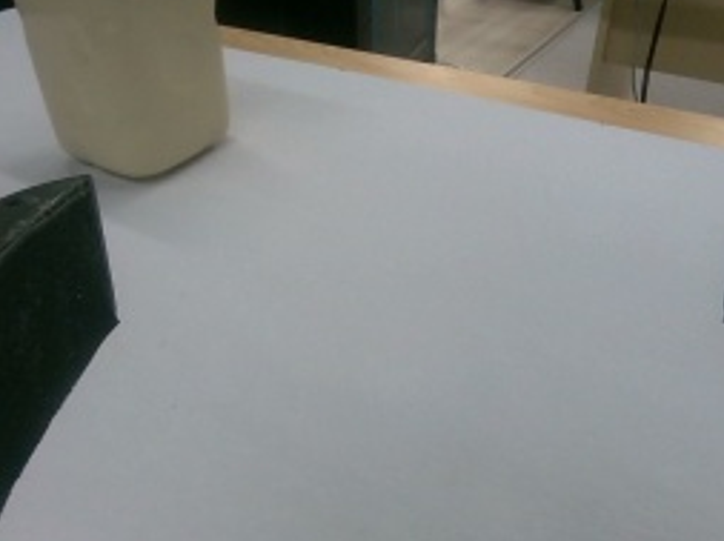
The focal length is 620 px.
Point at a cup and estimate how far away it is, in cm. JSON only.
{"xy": [115, 1], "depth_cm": 28.8}
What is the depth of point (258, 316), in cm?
25.3
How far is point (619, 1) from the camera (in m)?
1.454
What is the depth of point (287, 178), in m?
0.347
